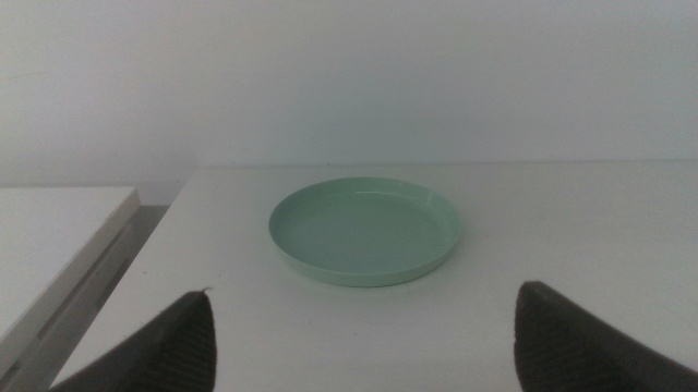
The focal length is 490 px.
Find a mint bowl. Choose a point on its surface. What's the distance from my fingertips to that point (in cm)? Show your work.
Where the fingertips would meet: at (369, 316), depth ≈ 11.9 cm
Mint bowl: at (363, 230), depth ≈ 48.3 cm
Ahead = object depth − fingertip depth = 48.3 − 11.9 = 36.4 cm
Right of the fingertips ≈ 0.5 cm
Down from the fingertips ≈ 0.3 cm
Straight-line distance = √(ahead² + right² + down²) = √(36.4² + 0.5² + 0.3²) = 36.4 cm
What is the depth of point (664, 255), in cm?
43.8
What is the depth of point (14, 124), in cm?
61.0
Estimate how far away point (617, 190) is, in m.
0.554
